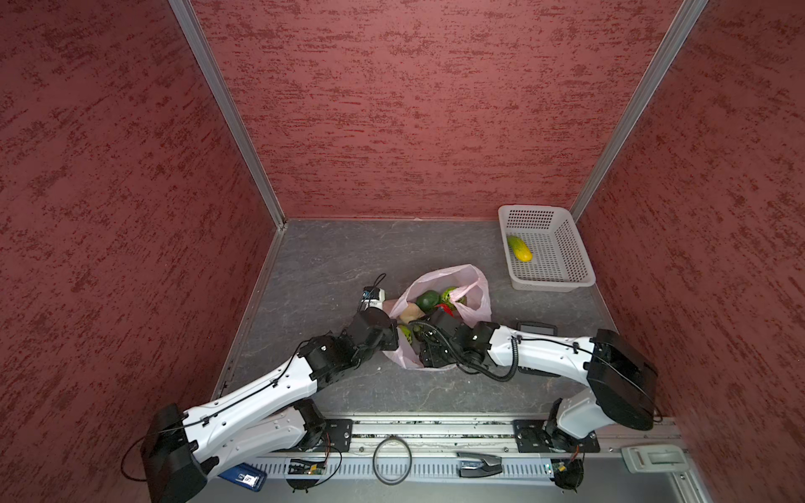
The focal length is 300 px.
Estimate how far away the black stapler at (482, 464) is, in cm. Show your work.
Edge pixels: (461, 464), (502, 464)
Physical size ~ 9.6 cm
Size in pixels = 502 - 461 = 41 px
Distance = focal length * physical size / size in pixels = 300 * 9.6 / 41 = 70.2 cm
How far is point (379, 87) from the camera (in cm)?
86.4
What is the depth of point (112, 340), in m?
0.57
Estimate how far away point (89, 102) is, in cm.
52.8
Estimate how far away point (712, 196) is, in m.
0.69
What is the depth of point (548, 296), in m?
1.02
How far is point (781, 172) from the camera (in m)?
0.56
